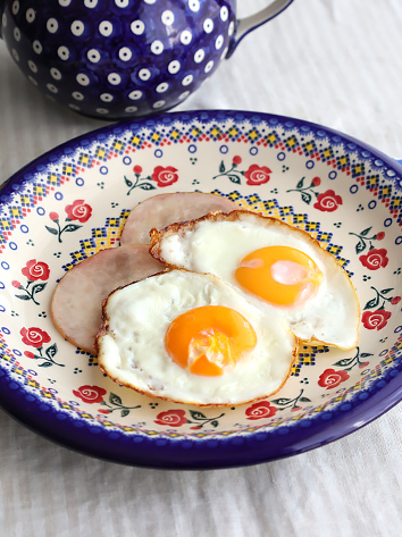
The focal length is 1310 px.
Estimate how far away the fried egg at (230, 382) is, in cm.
67.4
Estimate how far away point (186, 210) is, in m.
0.754
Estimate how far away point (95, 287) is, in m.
0.715
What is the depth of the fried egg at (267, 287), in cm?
71.1
